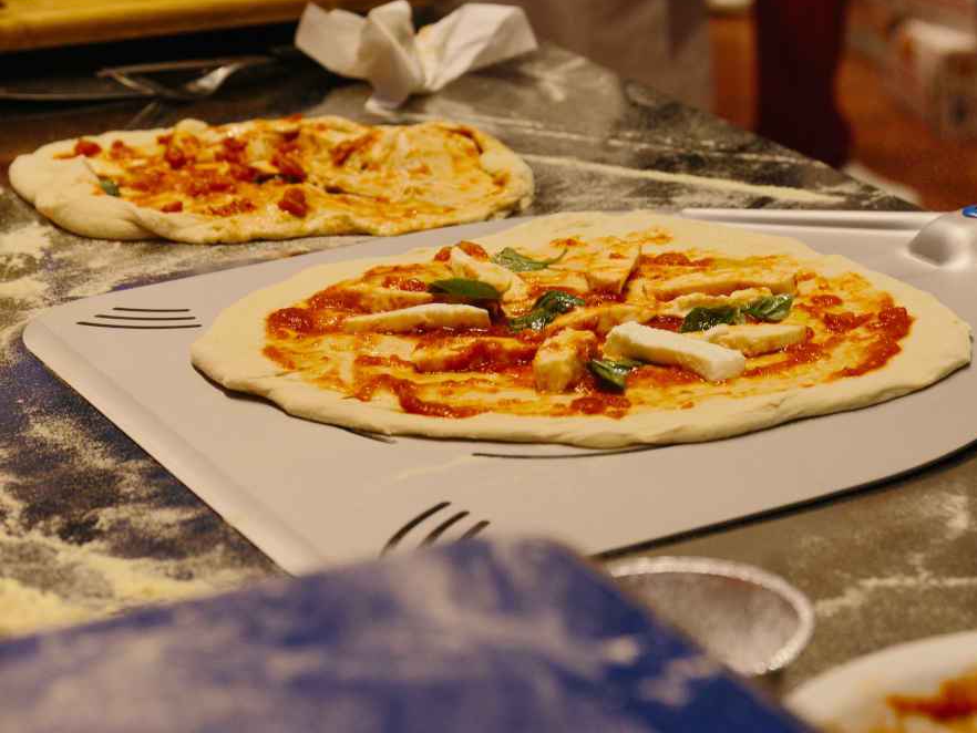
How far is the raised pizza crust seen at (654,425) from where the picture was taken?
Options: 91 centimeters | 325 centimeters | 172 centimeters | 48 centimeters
91 centimeters

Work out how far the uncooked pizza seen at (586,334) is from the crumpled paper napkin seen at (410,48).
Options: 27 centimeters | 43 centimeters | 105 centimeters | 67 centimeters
43 centimeters

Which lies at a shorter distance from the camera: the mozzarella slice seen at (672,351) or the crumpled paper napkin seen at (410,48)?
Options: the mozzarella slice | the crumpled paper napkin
the mozzarella slice

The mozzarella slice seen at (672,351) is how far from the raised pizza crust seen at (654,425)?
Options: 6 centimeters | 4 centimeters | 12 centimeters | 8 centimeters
6 centimeters

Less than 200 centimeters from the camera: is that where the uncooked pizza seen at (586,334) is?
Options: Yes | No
Yes

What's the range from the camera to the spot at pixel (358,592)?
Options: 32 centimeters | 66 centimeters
66 centimeters

